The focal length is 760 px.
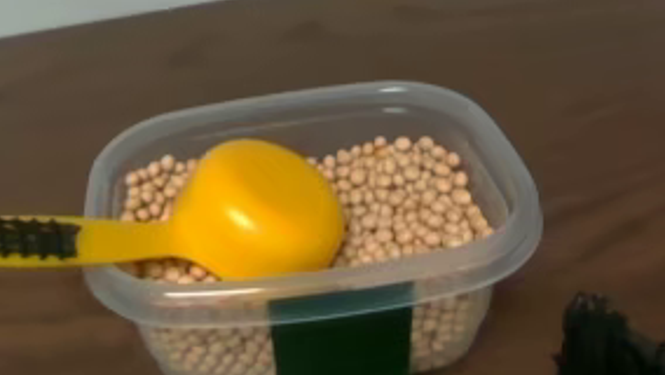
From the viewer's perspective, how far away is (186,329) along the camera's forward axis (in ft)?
0.839

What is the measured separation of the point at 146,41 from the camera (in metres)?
0.545

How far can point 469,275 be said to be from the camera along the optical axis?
25.0 cm

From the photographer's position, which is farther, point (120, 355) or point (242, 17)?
point (242, 17)

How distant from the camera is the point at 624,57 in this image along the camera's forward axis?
1.589ft

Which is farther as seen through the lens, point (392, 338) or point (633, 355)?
point (392, 338)

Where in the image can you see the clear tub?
[321,329]

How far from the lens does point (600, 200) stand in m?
0.382

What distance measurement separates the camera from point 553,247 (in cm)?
35.7

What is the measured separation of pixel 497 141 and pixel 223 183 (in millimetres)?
101

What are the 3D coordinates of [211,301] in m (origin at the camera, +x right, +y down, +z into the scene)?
(-0.039, 0.036, 0.242)

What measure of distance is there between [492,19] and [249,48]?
16.2cm

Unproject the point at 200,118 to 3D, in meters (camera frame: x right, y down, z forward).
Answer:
(-0.057, -0.029, 0.323)

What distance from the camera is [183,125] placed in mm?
321

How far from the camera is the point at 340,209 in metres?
0.287

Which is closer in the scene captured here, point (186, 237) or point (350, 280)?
point (350, 280)

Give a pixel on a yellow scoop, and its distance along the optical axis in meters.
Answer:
(216, 212), 0.268 meters

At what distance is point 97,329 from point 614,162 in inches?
10.16

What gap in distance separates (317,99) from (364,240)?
0.067 metres
